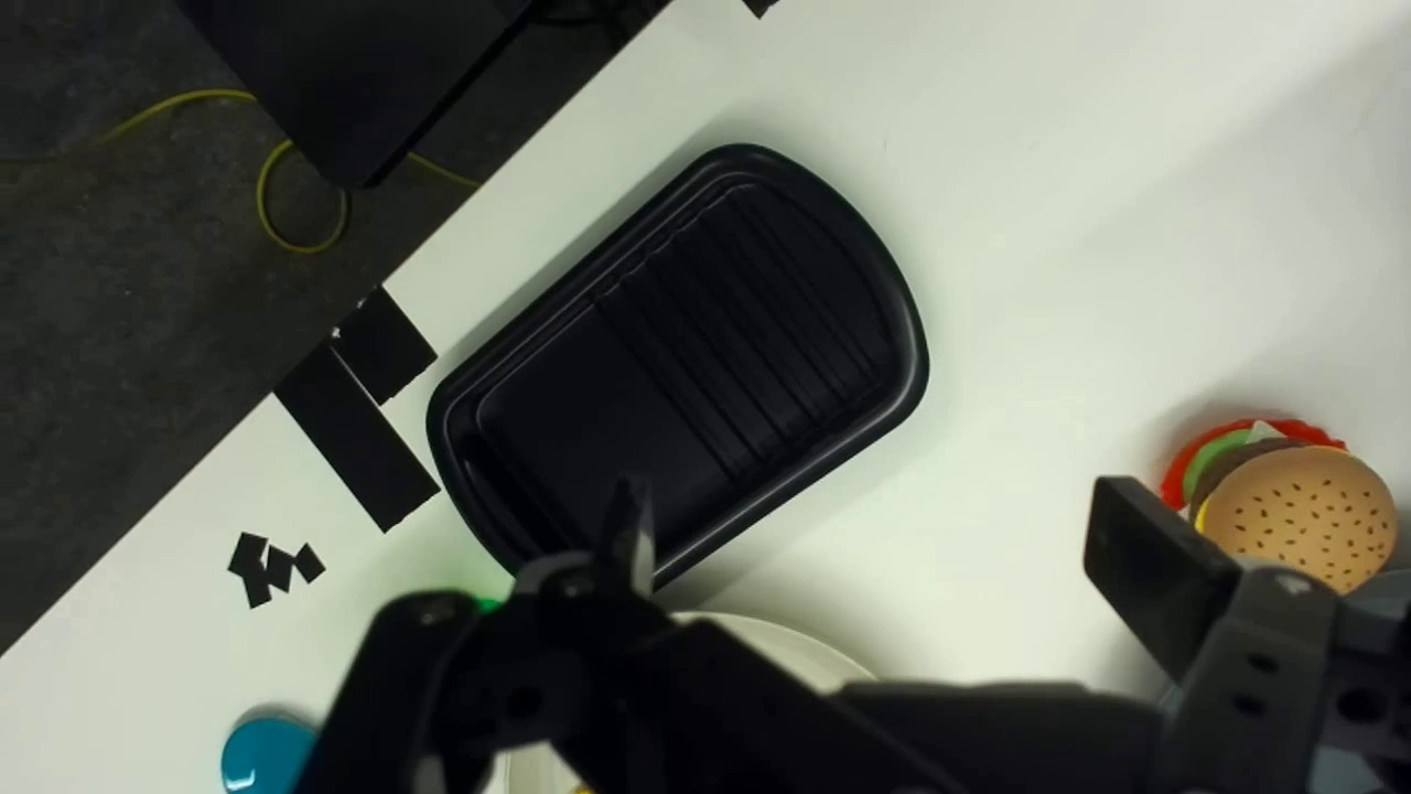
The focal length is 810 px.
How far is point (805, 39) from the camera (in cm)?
37.1
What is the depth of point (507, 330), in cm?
40.2
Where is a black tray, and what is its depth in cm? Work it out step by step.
Pixel: (682, 354)
Opposite edges: (484, 546), (872, 231)
Size in the image = √((872 - 484)² + (546 - 231)²) = 500 px
Real size ≈ 25.4 cm
Distance = focal length · real size / size in the image = 810 · 25.4 / 500 = 41.1 cm
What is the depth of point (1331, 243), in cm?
34.8
